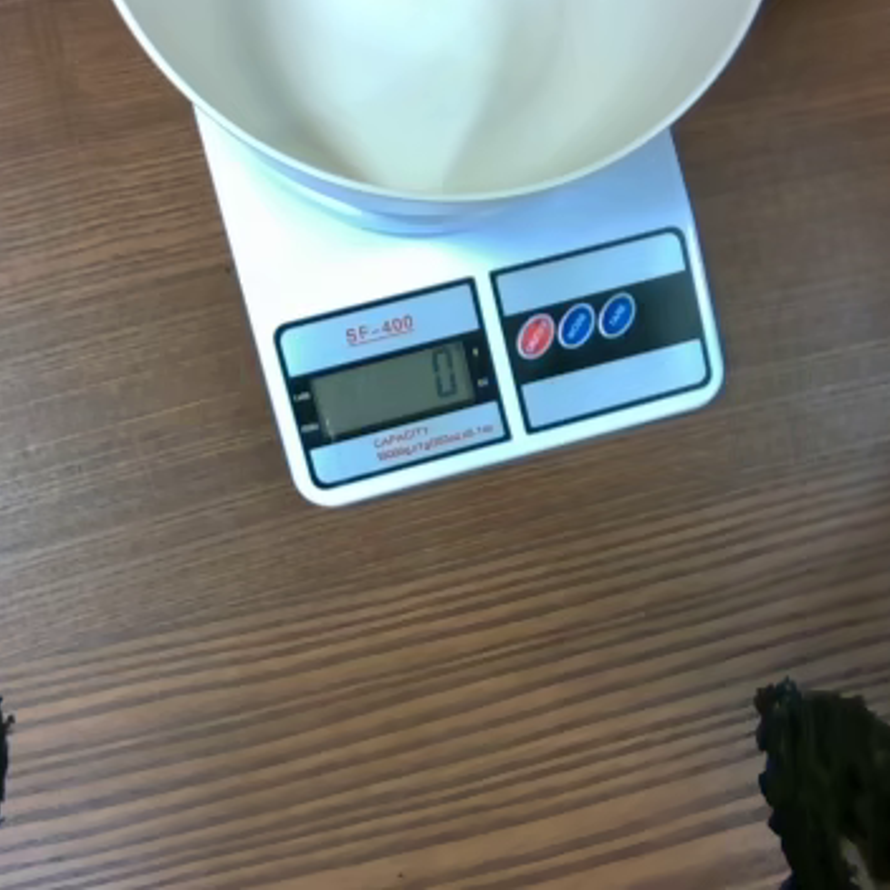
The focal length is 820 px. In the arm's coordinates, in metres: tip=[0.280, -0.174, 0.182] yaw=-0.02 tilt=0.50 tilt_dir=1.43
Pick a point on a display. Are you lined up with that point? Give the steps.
Display: pixel (388, 393)
Going straight down, the gripper lands at: (365, 553)
Error right in the image ≈ 0.006 m
Error up in the image ≈ 0.054 m
Image right, in the arm's axes = (cos(yaw), sin(yaw)) = (cos(-0.02), sin(-0.02)) = (1.000, -0.020)
Image up, in the arm's axes = (-sin(yaw), cos(yaw)) = (0.020, 1.000)
Move = error right * image right + error up * image up = 0.006 * (1.000, -0.020) + 0.054 * (0.020, 1.000) = (0.007, 0.054) m
Target = tip + move = (0.280, -0.174) + (0.007, 0.054) = (0.287, -0.120) m
Length of the move = sqrt(0.007^2 + 0.054^2) = 0.054 m
Lined up (within 0.02 m)? 0.054 >= 0.02, so no
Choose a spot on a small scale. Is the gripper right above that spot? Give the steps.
Small scale: pixel (489, 342)
Going straight down, the gripper lands at: (365, 553)
Error right in the image ≈ 0.040 m
Error up in the image ≈ 0.072 m
Image right, in the arm's axes = (cos(yaw), sin(yaw)) = (cos(-0.02), sin(-0.02)) = (1.000, -0.020)
Image up, in the arm's axes = (-sin(yaw), cos(yaw)) = (0.020, 1.000)
Move = error right * image right + error up * image up = 0.040 * (1.000, -0.020) + 0.072 * (0.020, 1.000) = (0.041, 0.071) m
Target = tip + move = (0.280, -0.174) + (0.041, 0.071) = (0.321, -0.103) m
Length of the move = sqrt(0.041^2 + 0.071^2) = 0.082 m
Lined up (within 0.02 m)? 0.082 >= 0.02, so no
